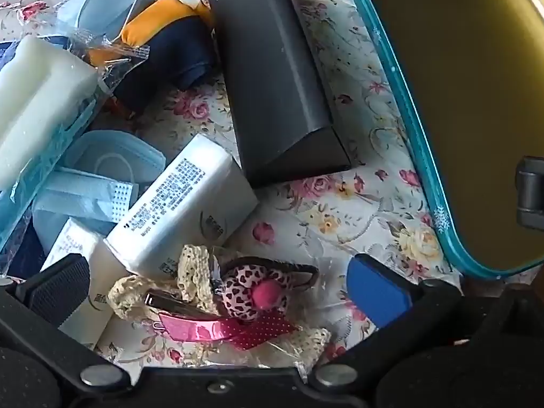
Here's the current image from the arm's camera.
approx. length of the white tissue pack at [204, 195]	7 cm.
